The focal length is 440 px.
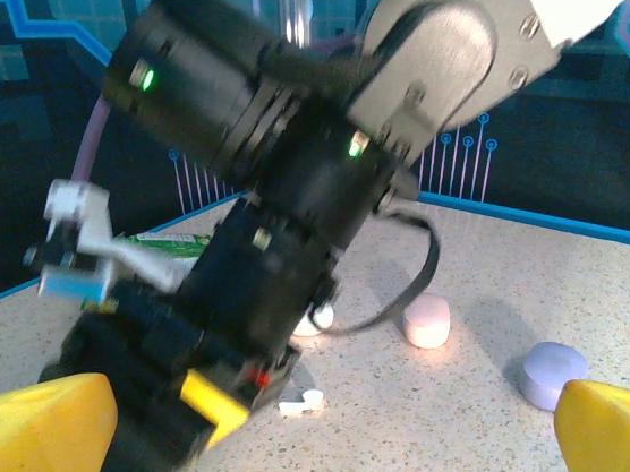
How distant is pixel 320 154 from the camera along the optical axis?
181 millimetres

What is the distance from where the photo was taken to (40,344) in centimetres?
39.4

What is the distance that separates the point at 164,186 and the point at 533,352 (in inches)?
20.96

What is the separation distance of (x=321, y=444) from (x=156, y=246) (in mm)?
273

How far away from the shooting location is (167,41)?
6.73 inches

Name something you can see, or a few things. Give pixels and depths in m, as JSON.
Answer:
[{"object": "table", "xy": [475, 469], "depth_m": 0.273}]

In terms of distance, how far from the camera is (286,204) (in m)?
0.180

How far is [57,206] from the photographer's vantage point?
202mm

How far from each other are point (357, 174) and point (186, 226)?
0.496 metres

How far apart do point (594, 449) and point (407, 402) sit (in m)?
0.264

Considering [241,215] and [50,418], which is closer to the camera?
[50,418]

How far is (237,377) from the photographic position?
0.528 ft

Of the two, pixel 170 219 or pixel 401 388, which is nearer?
pixel 401 388

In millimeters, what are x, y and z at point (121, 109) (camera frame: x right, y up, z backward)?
(-79, 52, -183)

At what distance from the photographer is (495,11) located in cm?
15.4

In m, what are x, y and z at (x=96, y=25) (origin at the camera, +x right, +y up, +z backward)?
(-0.257, 0.248, -0.525)

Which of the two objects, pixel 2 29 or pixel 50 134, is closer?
pixel 2 29

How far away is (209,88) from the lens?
0.569ft
